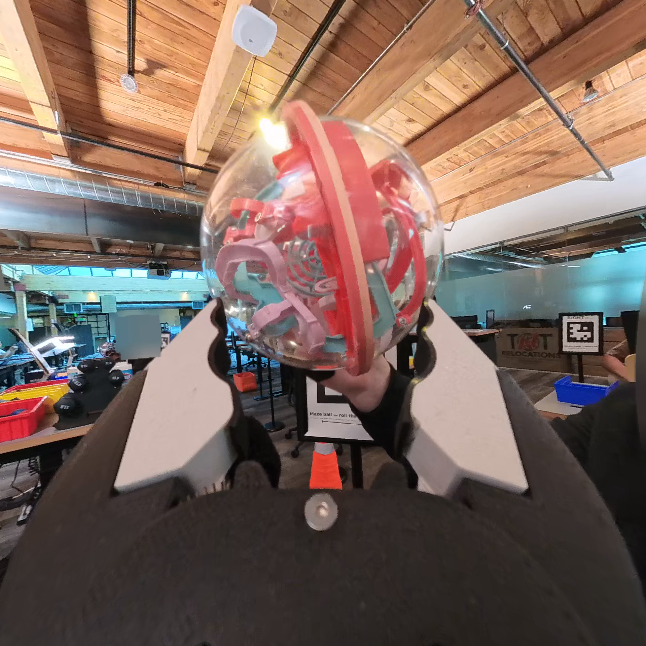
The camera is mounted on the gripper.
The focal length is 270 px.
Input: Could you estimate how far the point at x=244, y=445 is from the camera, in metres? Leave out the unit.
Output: 0.078
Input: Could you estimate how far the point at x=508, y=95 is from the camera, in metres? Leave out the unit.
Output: 2.690
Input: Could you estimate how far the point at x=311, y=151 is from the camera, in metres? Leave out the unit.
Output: 0.103
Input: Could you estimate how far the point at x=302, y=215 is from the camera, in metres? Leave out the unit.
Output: 0.109
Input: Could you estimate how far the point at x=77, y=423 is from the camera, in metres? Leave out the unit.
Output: 1.259
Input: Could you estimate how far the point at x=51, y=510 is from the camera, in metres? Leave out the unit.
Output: 0.053
